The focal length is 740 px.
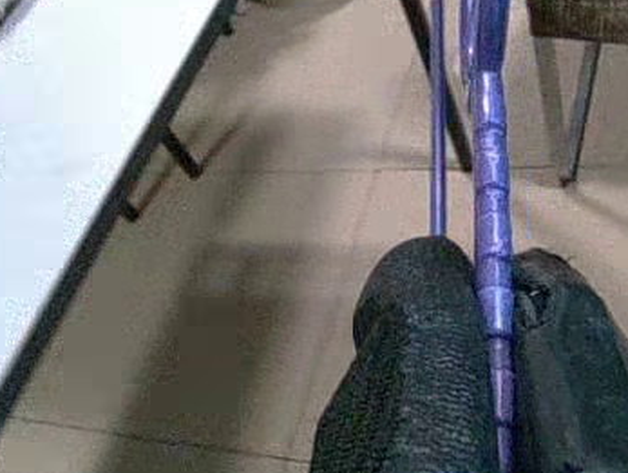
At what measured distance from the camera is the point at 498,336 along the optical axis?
76 mm

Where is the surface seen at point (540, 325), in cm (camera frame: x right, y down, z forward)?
(2.3, 0.9, 7.4)

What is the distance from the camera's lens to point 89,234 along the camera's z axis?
1.406 feet

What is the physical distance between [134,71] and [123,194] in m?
0.104

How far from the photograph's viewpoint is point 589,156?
1161 millimetres

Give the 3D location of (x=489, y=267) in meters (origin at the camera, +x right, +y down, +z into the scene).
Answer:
(0.020, 0.003, 0.080)

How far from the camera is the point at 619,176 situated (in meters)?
1.116

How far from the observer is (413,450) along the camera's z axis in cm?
5.9

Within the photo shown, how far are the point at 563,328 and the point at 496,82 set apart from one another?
0.037 meters

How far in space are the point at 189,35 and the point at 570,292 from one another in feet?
1.543

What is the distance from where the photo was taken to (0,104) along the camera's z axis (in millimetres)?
552

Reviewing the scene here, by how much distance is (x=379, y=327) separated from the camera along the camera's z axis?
0.075 metres

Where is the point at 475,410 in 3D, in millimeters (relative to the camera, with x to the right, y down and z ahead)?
(14, 15, 63)

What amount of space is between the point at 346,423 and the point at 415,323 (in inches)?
0.46

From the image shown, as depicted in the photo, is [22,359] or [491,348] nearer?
[491,348]

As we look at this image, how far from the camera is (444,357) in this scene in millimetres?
67

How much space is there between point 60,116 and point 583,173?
876 mm

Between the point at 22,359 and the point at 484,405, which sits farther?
the point at 22,359

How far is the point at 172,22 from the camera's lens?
1.737 ft
